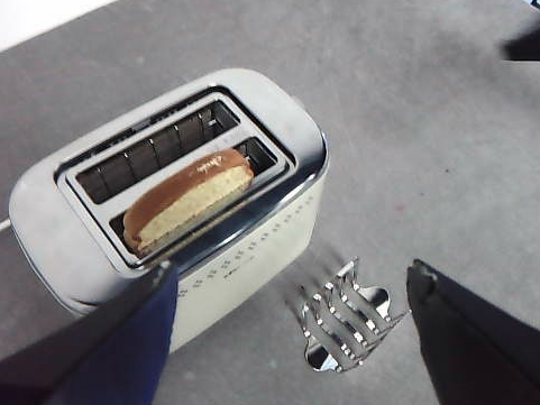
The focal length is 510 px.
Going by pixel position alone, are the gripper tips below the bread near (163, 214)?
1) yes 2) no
1) yes

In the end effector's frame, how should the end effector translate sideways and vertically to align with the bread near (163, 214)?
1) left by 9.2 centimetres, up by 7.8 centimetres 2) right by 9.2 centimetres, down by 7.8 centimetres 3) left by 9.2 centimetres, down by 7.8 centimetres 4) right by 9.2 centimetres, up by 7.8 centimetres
3) left by 9.2 centimetres, down by 7.8 centimetres

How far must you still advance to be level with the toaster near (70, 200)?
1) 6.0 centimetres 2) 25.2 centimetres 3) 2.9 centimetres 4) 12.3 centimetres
2) 25.2 centimetres

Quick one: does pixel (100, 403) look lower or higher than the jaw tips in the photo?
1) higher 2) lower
2) lower

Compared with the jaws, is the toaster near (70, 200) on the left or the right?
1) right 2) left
2) left

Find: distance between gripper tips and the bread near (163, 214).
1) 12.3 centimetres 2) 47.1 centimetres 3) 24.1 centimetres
3) 24.1 centimetres

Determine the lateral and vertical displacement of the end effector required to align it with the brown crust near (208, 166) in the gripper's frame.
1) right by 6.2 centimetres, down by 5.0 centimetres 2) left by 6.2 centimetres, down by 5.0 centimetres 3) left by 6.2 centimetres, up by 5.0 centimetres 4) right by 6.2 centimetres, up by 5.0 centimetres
2) left by 6.2 centimetres, down by 5.0 centimetres

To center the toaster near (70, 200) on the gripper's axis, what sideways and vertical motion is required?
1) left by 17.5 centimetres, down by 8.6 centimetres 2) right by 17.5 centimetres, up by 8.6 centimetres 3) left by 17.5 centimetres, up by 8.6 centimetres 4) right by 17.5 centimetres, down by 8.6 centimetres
1) left by 17.5 centimetres, down by 8.6 centimetres

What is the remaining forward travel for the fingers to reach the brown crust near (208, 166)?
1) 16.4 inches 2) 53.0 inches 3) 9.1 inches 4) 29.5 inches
3) 9.1 inches

